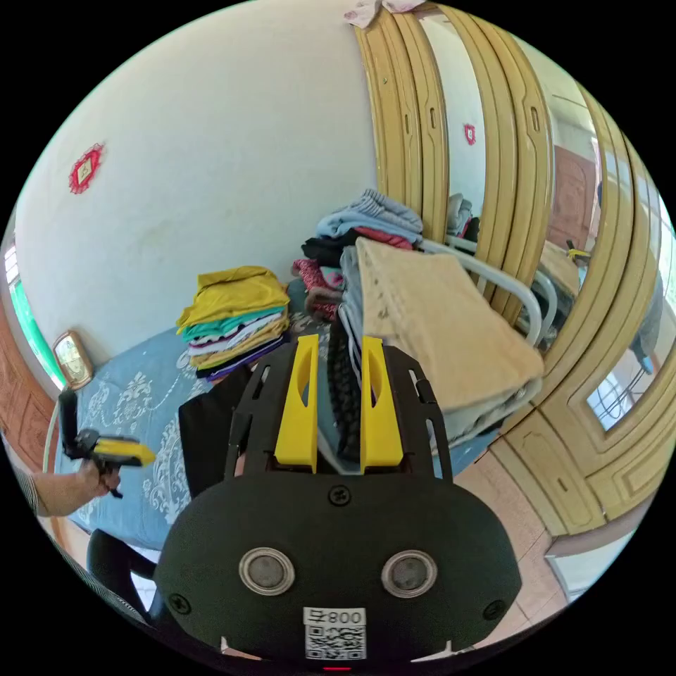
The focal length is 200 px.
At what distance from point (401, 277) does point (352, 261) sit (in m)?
0.077

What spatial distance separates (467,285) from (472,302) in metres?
0.037

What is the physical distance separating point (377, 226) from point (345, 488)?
51.8cm

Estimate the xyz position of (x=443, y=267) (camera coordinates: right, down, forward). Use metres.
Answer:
(0.175, -0.129, 0.293)

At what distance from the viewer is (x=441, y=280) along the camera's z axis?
27.9 centimetres

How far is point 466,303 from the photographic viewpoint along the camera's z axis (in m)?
0.266

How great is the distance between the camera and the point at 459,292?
10.72 inches

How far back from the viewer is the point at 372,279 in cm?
24.9

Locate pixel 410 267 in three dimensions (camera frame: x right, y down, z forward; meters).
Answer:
(0.106, -0.118, 0.276)

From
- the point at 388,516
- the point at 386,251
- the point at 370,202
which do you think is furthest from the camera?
the point at 370,202

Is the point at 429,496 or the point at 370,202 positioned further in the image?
the point at 370,202

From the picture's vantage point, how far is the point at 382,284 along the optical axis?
242 millimetres

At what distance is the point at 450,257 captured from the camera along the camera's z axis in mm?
311

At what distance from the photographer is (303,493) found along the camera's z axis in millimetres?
45

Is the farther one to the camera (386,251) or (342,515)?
(386,251)

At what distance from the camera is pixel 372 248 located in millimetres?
279
